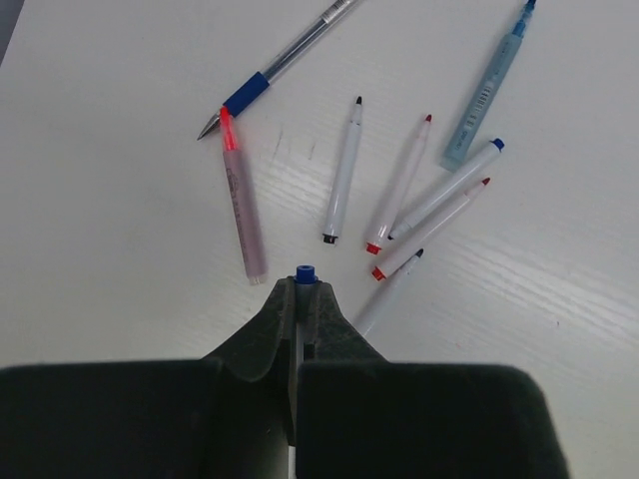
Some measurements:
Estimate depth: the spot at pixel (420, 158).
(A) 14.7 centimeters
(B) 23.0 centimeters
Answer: B
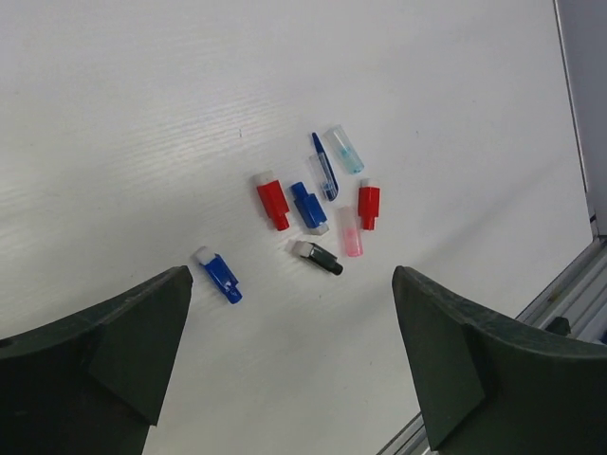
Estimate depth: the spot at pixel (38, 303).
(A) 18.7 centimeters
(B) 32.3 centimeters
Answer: A
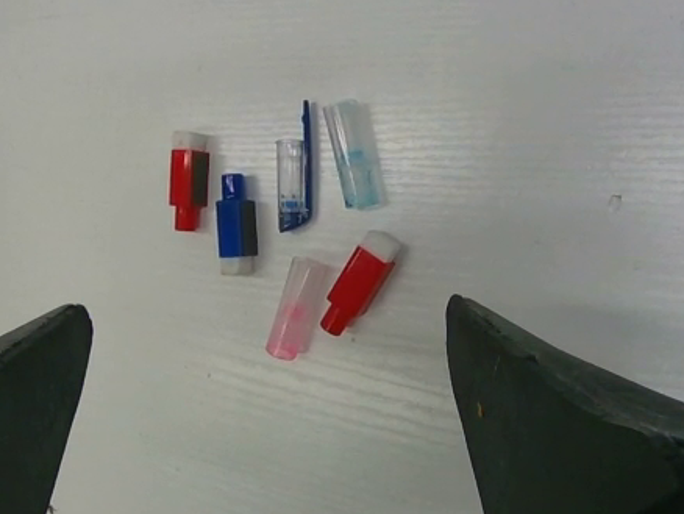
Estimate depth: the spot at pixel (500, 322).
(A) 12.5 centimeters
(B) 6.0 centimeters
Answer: A
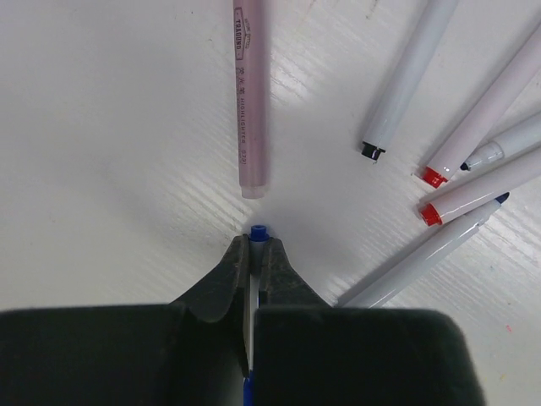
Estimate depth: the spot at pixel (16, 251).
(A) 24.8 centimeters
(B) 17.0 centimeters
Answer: B
